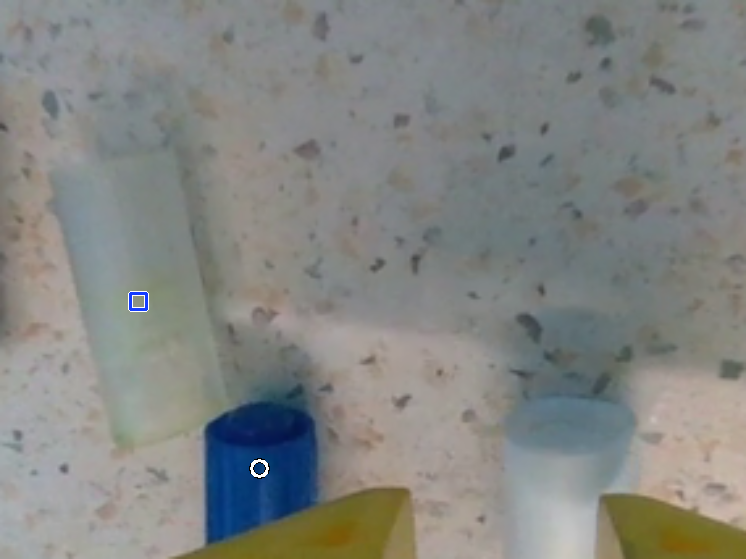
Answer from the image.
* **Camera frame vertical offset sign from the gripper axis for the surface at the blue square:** up
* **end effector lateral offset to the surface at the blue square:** 47 mm to the left
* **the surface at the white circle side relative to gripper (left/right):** left
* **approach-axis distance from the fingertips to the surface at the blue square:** 28 mm
